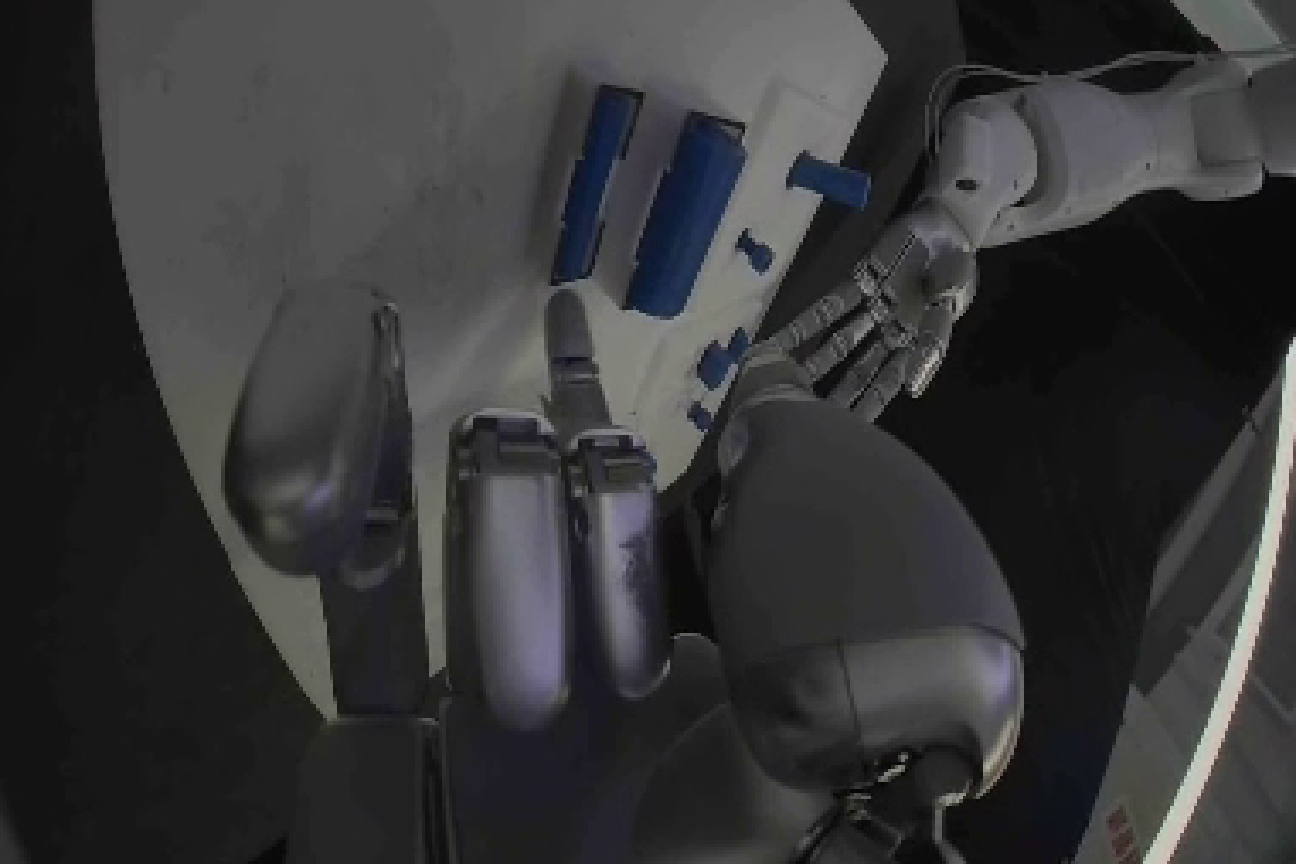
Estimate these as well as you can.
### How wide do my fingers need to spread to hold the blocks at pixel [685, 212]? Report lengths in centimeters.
approximately 2.6cm

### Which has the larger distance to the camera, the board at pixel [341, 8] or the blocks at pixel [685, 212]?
the blocks

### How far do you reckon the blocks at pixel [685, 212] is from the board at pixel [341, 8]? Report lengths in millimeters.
approximately 133mm

